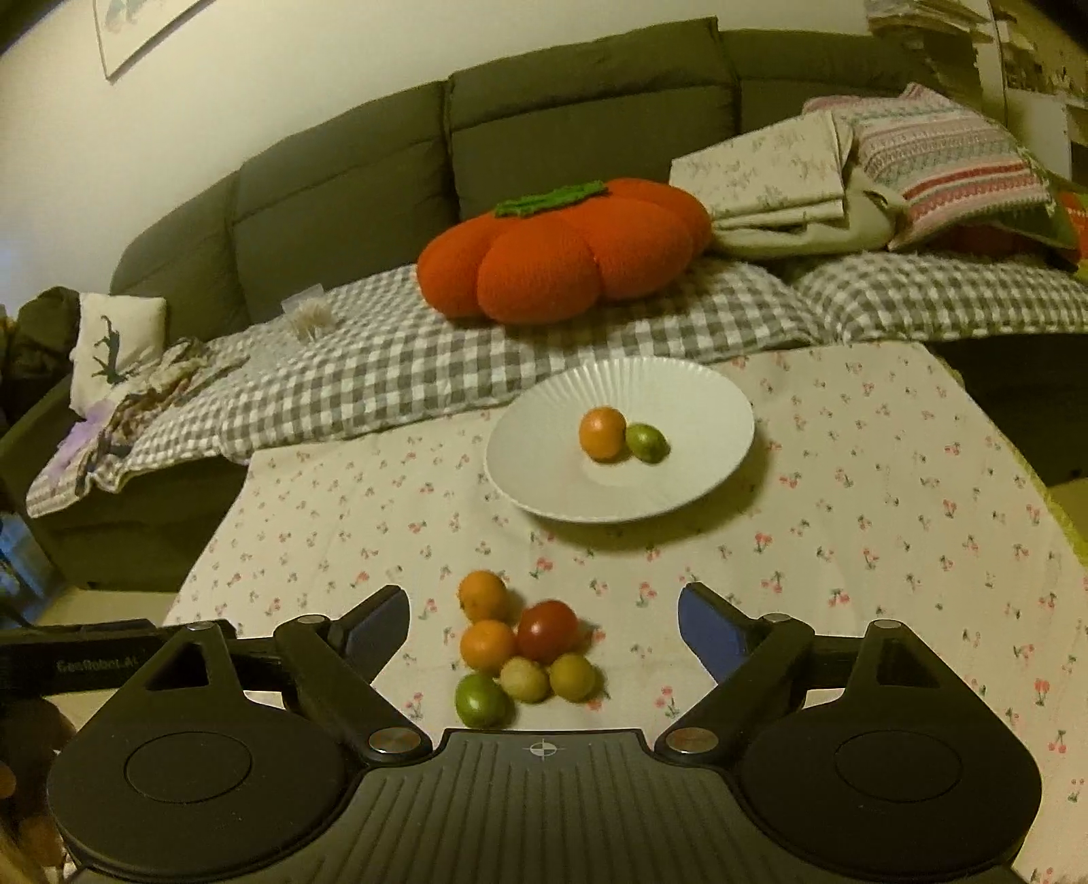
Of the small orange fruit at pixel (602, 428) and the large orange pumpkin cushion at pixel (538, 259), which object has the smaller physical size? The small orange fruit.
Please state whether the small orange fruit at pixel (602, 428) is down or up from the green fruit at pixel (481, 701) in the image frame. Up.
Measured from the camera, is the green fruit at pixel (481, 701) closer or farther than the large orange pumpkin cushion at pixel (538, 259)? Closer.
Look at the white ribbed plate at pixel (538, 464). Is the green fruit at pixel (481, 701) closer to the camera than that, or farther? Closer.
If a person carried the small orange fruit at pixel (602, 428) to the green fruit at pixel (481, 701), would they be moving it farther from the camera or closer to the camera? Closer.
